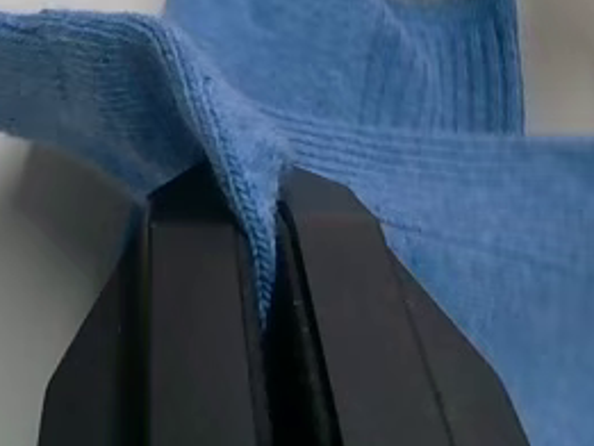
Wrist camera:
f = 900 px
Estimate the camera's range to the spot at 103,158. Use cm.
The camera is 12 cm from the spot at 103,158.
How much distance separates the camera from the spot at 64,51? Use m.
About 0.10 m.
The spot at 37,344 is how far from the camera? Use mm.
135 mm or so.
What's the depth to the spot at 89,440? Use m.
0.06 m or so.
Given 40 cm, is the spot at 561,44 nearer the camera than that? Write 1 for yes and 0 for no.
1
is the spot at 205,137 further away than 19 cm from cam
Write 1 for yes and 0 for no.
0
